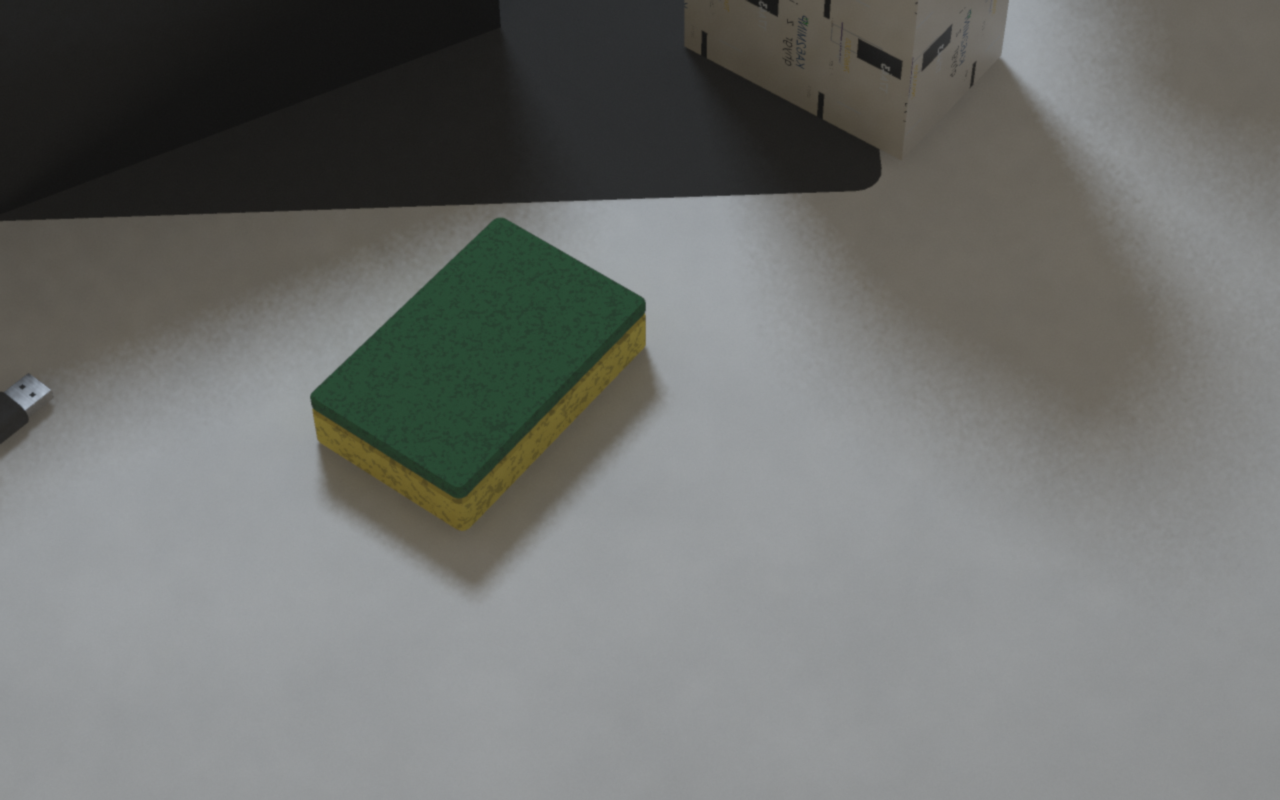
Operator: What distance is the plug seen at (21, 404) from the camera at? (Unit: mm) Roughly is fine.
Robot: 907 mm
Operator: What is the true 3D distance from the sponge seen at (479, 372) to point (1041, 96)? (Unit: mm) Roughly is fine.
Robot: 256 mm
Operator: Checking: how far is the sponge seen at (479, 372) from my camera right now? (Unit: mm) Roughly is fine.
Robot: 890 mm
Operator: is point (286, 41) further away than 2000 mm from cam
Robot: no
